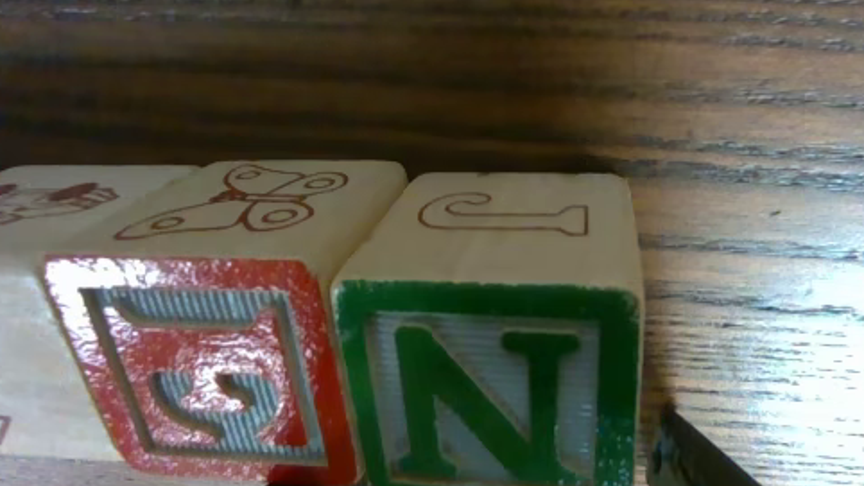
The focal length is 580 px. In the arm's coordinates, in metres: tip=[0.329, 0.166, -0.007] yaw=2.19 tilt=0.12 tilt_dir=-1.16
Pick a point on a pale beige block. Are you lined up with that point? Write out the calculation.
Pale beige block: at (18, 402)
Spot straight below the gripper: (515, 421)
Offset right in the picture ≈ -0.055 m
Offset up in the picture ≈ 0.023 m
Picture right, in the arm's axes = (cos(yaw), sin(yaw)) = (cos(2.19), sin(2.19)) = (-0.580, 0.814)
Picture up, in the arm's axes = (-sin(yaw), cos(yaw)) = (-0.814, -0.580)
Move = offset right × picture right + offset up × picture up = -0.055 × (-0.580, 0.814) + 0.023 × (-0.814, -0.580) = (0.013, -0.058) m
Goal = tip + move = (0.329, 0.166) + (0.013, -0.058) = (0.342, 0.108) m
Distance to move = √(0.013² + (-0.058)²) = 0.059 m
Lined up (within 0.02 m)? 0.059 ≥ 0.02, so no
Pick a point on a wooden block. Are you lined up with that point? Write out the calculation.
Wooden block: at (488, 289)
Spot straight below the gripper: (515, 421)
Offset right in the picture ≈ 0.001 m
Offset up in the picture ≈ 0.042 m
Picture right, in the arm's axes = (cos(yaw), sin(yaw)) = (cos(2.19), sin(2.19)) = (-0.580, 0.814)
Picture up, in the arm's axes = (-sin(yaw), cos(yaw)) = (-0.814, -0.580)
Move = offset right × picture right + offset up × picture up = 0.001 × (-0.580, 0.814) + 0.042 × (-0.814, -0.580) = (-0.035, -0.024) m
Goal = tip + move = (0.329, 0.166) + (-0.035, -0.024) = (0.294, 0.142) m
Distance to move = √((-0.035)² + (-0.024)²) = 0.042 m
Lined up (within 0.02 m)? 0.042 ≥ 0.02, so no
